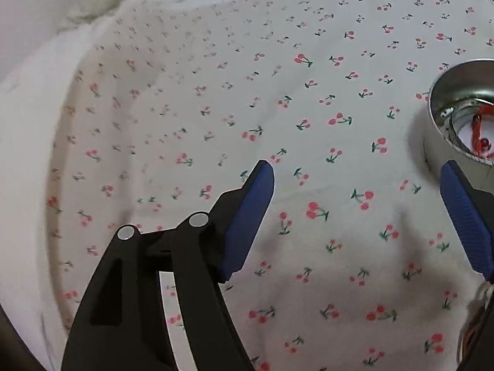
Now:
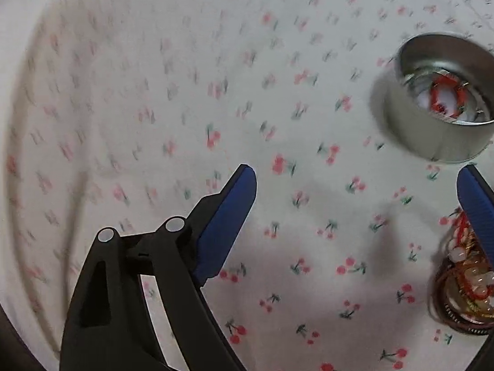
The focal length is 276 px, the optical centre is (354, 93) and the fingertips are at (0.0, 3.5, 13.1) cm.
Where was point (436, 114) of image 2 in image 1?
[477, 151]
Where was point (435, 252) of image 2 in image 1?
[471, 300]
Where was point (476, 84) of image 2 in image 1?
out of view
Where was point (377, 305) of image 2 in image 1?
[403, 354]
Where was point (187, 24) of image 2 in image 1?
[223, 68]
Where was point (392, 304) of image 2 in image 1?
[419, 353]
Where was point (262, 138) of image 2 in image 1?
[296, 183]
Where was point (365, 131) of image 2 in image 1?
[401, 175]
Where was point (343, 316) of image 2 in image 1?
[366, 363]
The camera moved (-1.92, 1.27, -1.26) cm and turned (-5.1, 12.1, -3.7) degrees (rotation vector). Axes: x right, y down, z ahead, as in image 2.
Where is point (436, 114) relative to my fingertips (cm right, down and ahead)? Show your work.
In image 1: (477, 151)
Lens distortion: too large to triangulate
Depth ≈ 17.1 cm
Right of the camera ≈ 5.2 cm
Down from the camera ≈ 1.4 cm
Offset = (right, down, depth) − fingertips = (5.2, 1.4, 17.1) − (0.0, 3.5, 13.1) = (5.2, -2.1, 4.0) cm
Between the fingers? no
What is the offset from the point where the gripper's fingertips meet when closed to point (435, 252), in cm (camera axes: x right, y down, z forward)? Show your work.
In image 1: (471, 300)
Lens distortion: too large to triangulate
Depth ≈ 16.0 cm
Right of the camera ≈ 5.5 cm
Down from the camera ≈ 10.9 cm
Offset = (right, down, depth) − fingertips = (5.5, 10.9, 16.0) − (0.0, 3.5, 13.1) = (5.5, 7.4, 2.9) cm
Between the fingers? no
